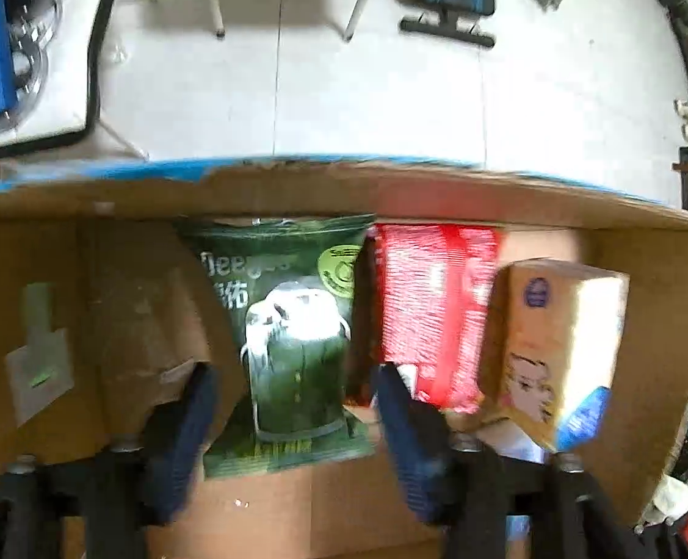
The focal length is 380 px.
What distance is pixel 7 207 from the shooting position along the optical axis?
7.7 centimetres

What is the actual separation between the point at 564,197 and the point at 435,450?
89mm

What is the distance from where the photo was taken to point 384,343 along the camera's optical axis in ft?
0.565

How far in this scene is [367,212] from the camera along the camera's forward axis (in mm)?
156

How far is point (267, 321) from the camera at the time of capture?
5.44 inches

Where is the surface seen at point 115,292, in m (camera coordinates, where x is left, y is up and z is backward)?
(0.118, -0.007, -0.170)

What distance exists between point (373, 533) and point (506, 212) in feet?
0.753

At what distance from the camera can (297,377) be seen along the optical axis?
14.3 cm

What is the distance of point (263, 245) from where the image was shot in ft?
0.465

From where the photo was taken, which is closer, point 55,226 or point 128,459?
point 128,459

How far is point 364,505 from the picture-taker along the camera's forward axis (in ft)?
0.733

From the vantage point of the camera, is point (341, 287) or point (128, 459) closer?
point (128, 459)

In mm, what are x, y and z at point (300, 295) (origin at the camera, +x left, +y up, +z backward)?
(16, -6, -143)

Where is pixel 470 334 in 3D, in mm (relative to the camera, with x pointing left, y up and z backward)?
(-62, -27, -176)

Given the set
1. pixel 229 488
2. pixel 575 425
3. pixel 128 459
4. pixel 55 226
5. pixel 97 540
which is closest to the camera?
pixel 97 540

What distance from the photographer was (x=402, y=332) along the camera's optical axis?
6.78 inches

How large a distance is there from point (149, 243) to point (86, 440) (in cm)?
11.4

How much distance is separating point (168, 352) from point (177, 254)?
53 millimetres

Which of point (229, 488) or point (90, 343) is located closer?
point (90, 343)

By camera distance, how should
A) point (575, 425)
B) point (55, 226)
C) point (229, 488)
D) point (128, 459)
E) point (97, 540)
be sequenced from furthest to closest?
point (229, 488), point (575, 425), point (55, 226), point (128, 459), point (97, 540)

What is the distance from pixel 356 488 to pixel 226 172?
218mm

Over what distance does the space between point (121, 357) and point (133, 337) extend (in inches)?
0.60

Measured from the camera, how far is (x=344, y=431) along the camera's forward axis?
0.527ft
